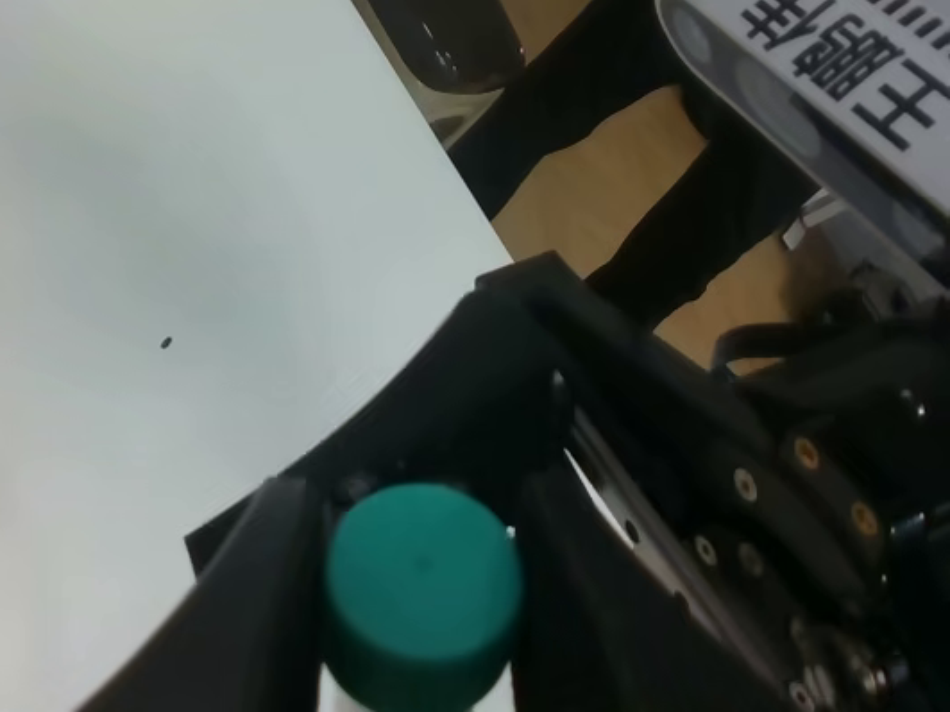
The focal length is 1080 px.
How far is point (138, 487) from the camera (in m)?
0.387
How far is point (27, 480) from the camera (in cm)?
36.0
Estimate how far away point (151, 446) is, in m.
0.398
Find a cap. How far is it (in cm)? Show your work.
Location: (424, 587)
Edge pixels: (326, 597), (521, 597)
Size in the image = 521 − 326 = 195 px
Physical size ≈ 1.8 cm
Distance from the camera = focal length × physical size ÷ size in the image = 1080 × 1.8 ÷ 195 = 10.0 cm
